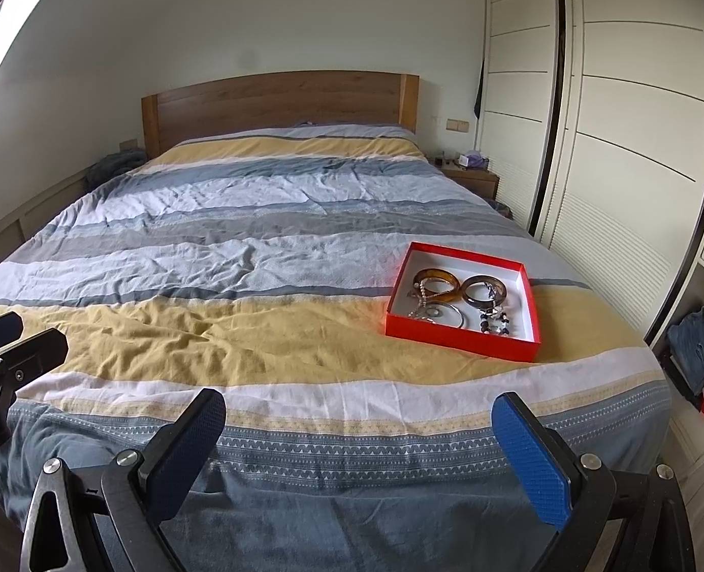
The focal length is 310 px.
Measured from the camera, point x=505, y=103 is 155.2 centimeters away.
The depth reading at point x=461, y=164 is 187.9 centimeters.
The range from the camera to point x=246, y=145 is 146.2 centimeters.
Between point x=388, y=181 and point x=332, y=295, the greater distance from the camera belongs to point x=388, y=181.
